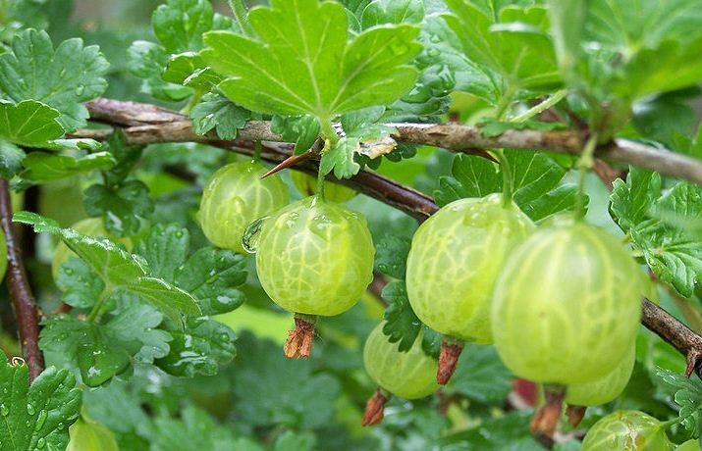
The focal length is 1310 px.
Can you see whether the gooseberry @ (567,305) or the green leaf @ (523,179) is farther from the camera?
The green leaf
I need the actual distance from the gooseberry @ (567,305) to the berry stem @ (582,174), not the on-screen one.
Roughly 1.7 cm
Give the depth of the surface at (666,70) relative to the camera.
Roughly 15.1 cm
